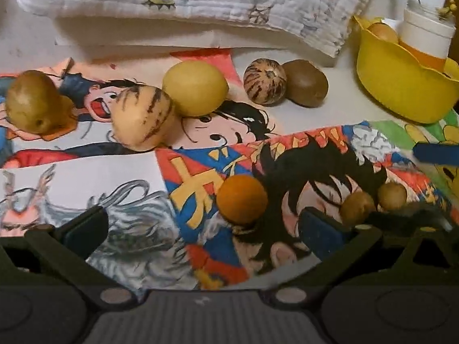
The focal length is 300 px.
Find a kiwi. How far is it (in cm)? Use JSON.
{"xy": [306, 91], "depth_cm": 32.4}
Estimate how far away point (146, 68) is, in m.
0.343
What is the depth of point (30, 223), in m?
0.171
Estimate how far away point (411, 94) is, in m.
0.320
